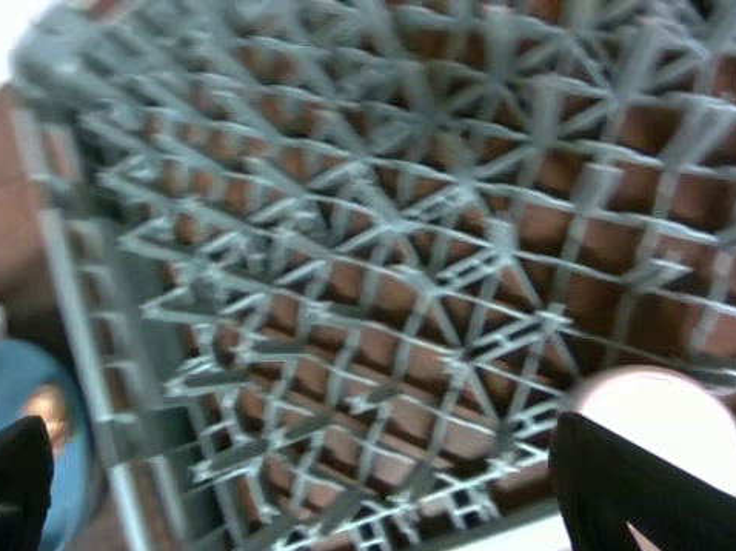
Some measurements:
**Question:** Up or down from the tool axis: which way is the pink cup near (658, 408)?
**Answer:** In the tool frame, the vertical direction toward the pink cup near (658, 408) is down.

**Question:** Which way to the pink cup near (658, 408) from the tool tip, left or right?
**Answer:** Right, as far as I can tell.

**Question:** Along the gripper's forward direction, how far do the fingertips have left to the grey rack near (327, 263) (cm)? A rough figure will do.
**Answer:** About 26 centimetres along the axis.

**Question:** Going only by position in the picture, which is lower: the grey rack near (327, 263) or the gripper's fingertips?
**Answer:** The gripper's fingertips are lower in the picture.

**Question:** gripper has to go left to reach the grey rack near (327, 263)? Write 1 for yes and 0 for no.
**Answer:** 0

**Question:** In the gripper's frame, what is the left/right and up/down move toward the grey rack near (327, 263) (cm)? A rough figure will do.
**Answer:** It's 1 centimetre right and 7 centimetres down in the gripper's frame.

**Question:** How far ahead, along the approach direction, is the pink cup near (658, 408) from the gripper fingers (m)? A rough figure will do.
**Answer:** 0.09 metres or so.

